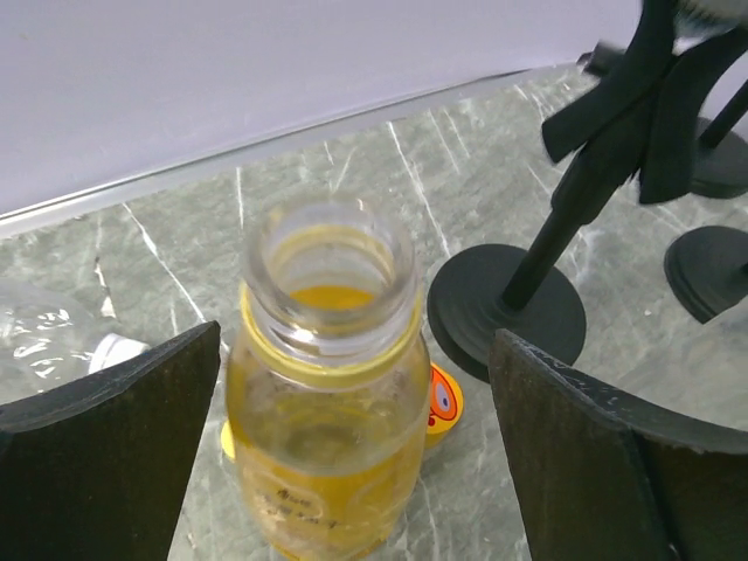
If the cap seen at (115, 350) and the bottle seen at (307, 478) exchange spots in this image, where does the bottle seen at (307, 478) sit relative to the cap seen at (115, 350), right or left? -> left
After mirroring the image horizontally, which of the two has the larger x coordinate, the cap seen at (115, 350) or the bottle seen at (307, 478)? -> the cap
